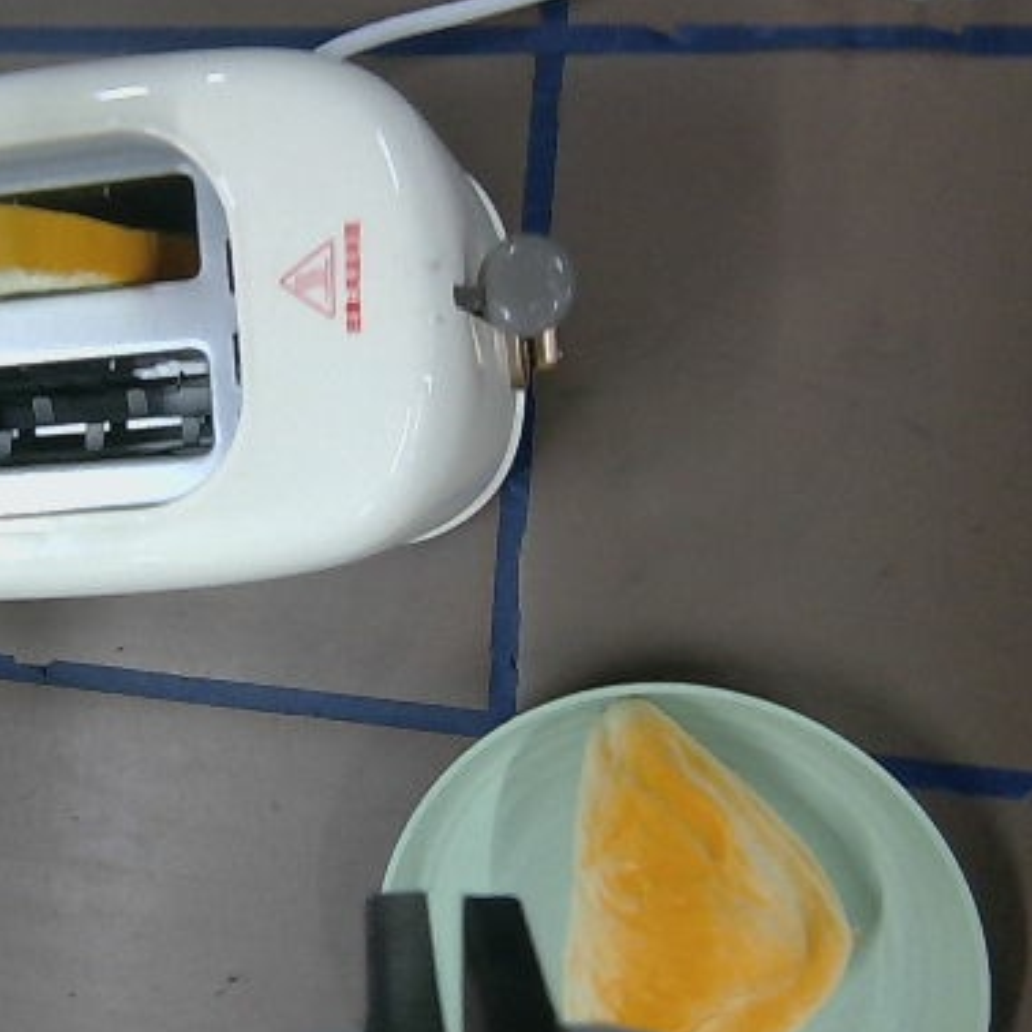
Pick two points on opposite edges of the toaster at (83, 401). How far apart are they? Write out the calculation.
Real size ≈ 13.0 cm
Opposite edges: (42, 68), (108, 594)
Apparent size = √((108 - 42)² + (594 - 68)²) = 530 px
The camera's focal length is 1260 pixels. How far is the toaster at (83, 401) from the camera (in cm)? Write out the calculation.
Depth = focal length · real size / apparent size = 1260 · 13.0 / 530 = 30.9 cm
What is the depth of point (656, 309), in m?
0.432
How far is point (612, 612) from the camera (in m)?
0.441
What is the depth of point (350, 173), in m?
0.289
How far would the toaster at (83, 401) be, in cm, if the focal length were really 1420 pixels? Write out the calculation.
Depth = focal length · real size / apparent size = 1420 · 13.0 / 530 = 34.8 cm
